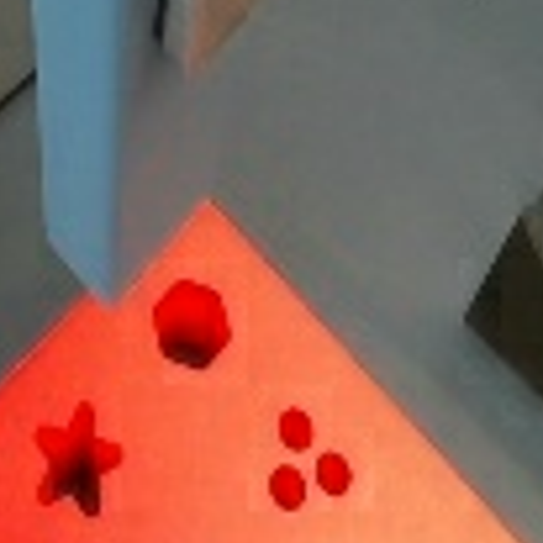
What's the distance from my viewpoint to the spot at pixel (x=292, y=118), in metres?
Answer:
About 0.501m.
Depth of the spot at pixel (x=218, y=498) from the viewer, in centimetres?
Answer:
About 35.0cm.
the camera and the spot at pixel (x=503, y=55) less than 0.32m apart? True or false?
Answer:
False.
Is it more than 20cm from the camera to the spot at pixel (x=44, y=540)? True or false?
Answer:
True.
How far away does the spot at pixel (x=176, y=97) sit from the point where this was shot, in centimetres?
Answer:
About 16.6cm.
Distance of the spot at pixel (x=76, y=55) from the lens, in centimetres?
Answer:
About 14.7cm.
